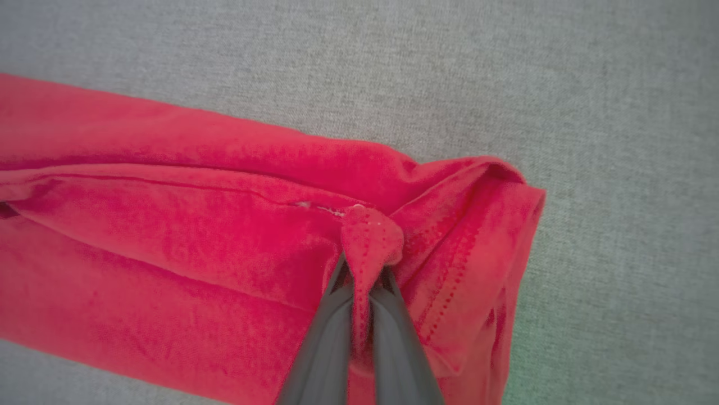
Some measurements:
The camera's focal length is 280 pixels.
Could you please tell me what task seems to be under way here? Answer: Folding or arranging a piece of fabric
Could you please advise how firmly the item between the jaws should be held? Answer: Gently but securely, without tearing it
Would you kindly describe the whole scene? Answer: A soft, bright red piece of fabric with visible stitching lies on a plain grey textured surface. Two dark gripper fingers reach in from the bottom of the view and pinch a bit of the fabric. The fabric has several folds and creases.
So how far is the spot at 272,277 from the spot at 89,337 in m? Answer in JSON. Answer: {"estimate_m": 0.099}
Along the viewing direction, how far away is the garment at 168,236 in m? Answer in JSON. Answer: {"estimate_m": 0.119}
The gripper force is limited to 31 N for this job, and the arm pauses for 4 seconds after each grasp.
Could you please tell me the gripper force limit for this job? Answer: 31 N
